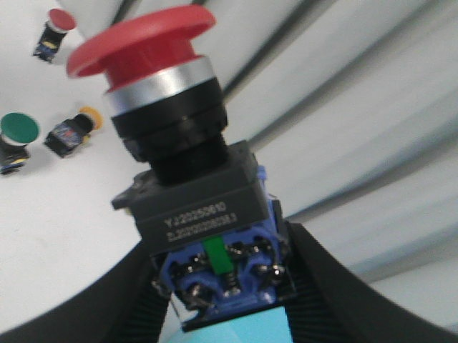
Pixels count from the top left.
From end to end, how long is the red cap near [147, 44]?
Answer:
0.038 m.
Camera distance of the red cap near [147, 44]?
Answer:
0.079 m.
